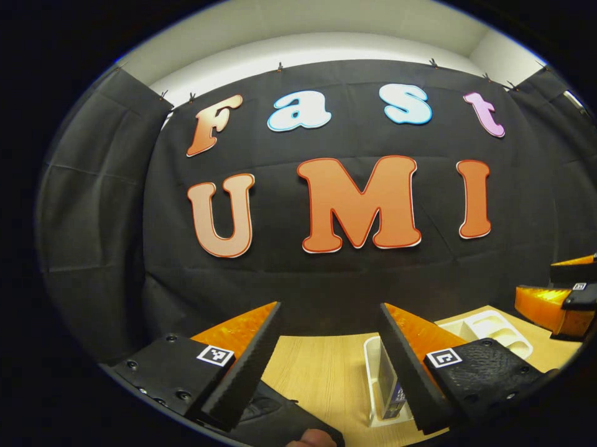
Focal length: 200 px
<question>Give the depth of point (386, 212) relative to the camera. Answer in cm. No need to be exact.</question>
<answer>About 55 centimetres</answer>
<question>What's the distance from my viewpoint to point (397, 177) (cm)? No need to be exact.</question>
<answer>About 54 centimetres</answer>
<question>Can you tell how far point (436, 306) is from the camera (cm)? No need to be exact.</question>
<answer>About 54 centimetres</answer>
<question>In three-dimensional space, how far apart are point (397, 177) and point (269, 270) (cm)? No need to be exact.</question>
<answer>About 54 centimetres</answer>
<question>Which one is farther, camera-wise: point (277, 88) or point (443, 212)?</question>
<answer>Point (277, 88)</answer>
<question>the depth at point (269, 270) (cm)? No need to be exact.</question>
<answer>About 66 centimetres</answer>
<question>How far is point (468, 113) from where the picture was taken (cm)? No need to be exact.</question>
<answer>About 42 centimetres</answer>
